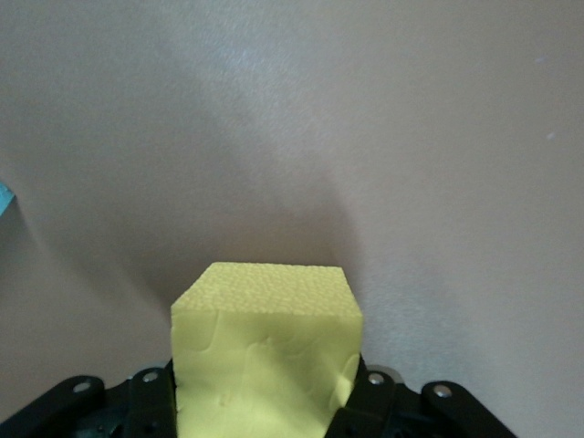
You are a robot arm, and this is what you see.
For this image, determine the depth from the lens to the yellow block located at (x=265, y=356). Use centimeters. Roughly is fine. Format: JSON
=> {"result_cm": 11}
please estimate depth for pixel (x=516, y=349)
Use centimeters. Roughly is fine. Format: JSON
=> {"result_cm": 18}
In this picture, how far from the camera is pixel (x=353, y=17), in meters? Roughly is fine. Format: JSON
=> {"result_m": 0.15}
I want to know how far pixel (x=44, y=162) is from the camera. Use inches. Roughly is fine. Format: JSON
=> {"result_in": 6}
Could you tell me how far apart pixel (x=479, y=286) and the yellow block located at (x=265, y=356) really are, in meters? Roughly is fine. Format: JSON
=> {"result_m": 0.12}
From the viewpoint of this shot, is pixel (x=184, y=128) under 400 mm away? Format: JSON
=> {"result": true}
